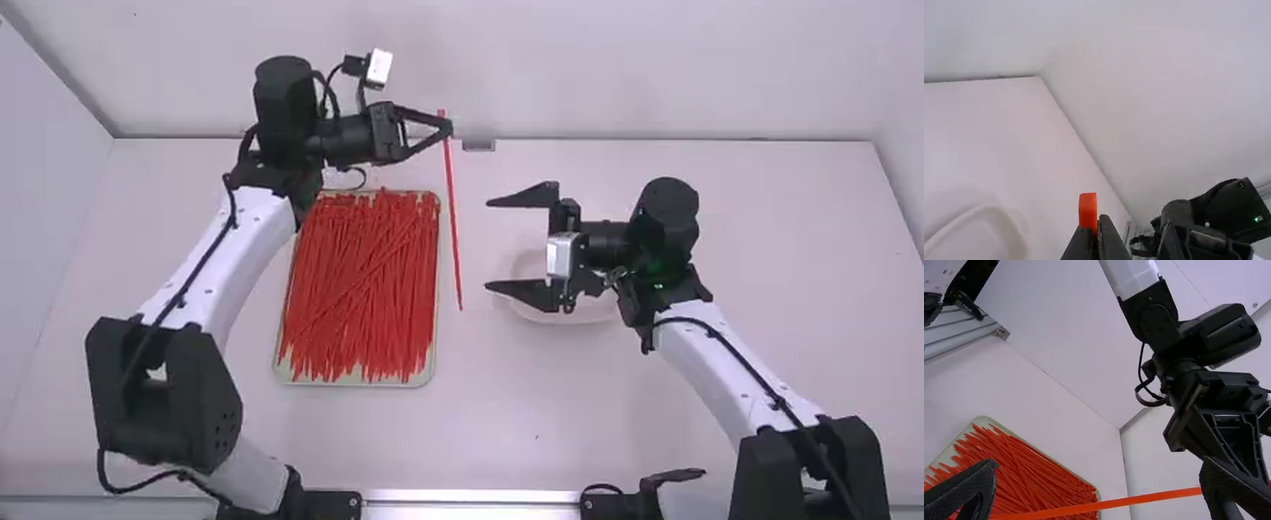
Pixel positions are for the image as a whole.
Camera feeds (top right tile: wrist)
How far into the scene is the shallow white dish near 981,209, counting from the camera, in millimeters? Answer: 420 millimeters
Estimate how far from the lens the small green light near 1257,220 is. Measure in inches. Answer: 10.5 inches
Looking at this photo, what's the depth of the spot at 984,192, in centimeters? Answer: 49.0 centimeters
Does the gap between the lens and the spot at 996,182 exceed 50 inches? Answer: No
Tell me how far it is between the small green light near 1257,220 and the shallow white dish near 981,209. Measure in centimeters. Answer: 41.0 centimeters
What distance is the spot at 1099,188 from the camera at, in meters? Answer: 0.927 meters
